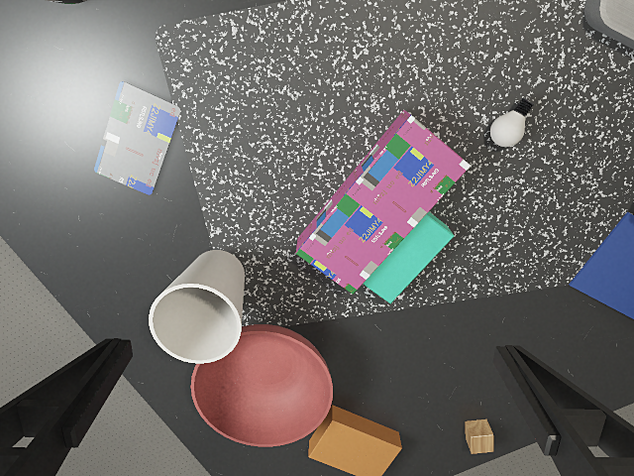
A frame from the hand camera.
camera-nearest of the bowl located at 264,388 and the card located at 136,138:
card
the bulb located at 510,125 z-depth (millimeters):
388
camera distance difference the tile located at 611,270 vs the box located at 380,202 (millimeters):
60
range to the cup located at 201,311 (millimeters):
446
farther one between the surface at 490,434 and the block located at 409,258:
surface at 490,434
